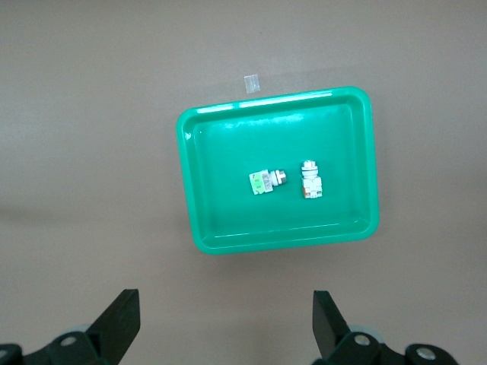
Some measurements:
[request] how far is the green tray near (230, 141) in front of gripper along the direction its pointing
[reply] 38.0 cm.
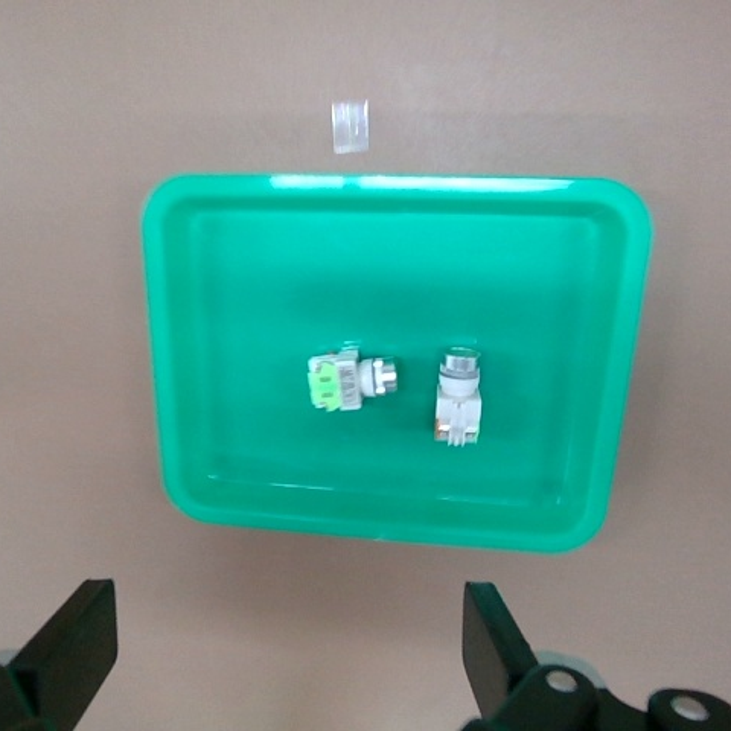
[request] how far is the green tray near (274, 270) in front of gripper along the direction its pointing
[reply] 28.2 cm.
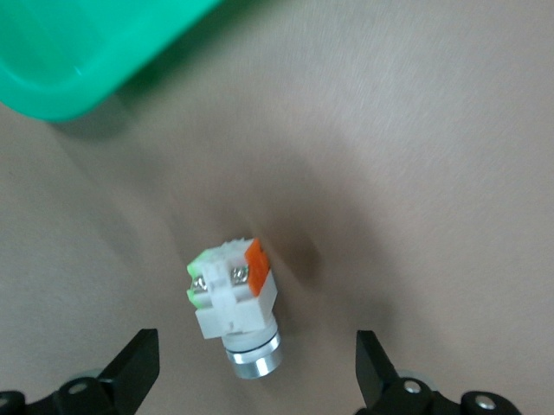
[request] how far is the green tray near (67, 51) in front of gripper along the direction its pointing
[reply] 0.6 cm.
